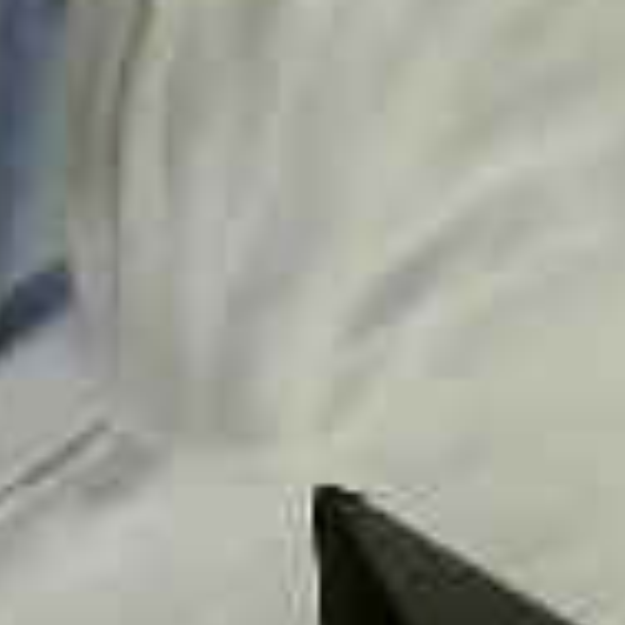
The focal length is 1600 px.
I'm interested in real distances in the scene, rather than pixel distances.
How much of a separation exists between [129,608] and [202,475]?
0.029 m

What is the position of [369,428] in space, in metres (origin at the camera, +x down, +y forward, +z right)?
(0.018, 0.256, 0.009)

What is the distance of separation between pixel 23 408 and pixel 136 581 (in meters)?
0.049

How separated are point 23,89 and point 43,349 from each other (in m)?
0.041

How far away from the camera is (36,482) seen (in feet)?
0.729

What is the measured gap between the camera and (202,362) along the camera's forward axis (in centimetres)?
22.4

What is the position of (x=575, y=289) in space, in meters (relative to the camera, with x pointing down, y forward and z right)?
(-0.004, 0.259, 0.041)

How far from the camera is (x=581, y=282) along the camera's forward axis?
0.260 m

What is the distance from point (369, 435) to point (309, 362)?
2.6 cm

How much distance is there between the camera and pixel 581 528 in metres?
0.313

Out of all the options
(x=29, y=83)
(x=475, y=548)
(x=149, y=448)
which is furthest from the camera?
(x=475, y=548)

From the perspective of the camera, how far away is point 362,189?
21.8 cm

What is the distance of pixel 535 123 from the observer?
0.745 feet

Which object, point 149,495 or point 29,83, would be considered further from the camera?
point 149,495

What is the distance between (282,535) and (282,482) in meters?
0.013

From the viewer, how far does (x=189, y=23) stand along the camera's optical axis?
0.604 feet

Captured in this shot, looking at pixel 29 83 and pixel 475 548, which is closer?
pixel 29 83

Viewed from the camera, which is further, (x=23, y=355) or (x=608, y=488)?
(x=608, y=488)

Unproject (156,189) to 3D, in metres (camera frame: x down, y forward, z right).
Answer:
(-0.015, 0.198, -0.019)

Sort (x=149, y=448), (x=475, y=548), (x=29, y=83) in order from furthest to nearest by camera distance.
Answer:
(x=475, y=548), (x=149, y=448), (x=29, y=83)

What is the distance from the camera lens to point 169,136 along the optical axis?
19.4cm

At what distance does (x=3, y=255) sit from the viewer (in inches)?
7.56

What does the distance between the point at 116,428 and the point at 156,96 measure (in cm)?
5.6
